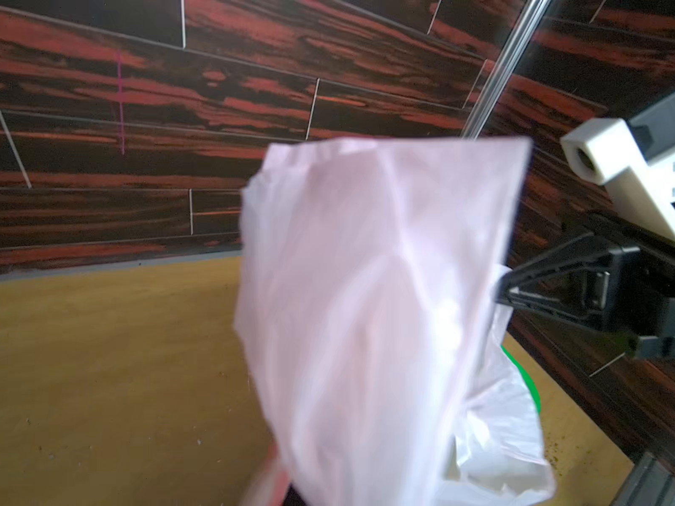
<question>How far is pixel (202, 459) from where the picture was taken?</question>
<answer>Roughly 37.6 centimetres.</answer>
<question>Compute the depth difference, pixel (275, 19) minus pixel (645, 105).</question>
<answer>About 28.3 centimetres further away.</answer>
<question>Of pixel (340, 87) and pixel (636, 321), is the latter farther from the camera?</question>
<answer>No</answer>
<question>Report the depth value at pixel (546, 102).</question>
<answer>67.4 centimetres from the camera.</answer>
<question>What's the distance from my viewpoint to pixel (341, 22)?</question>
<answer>The depth is 49.9 centimetres.</answer>
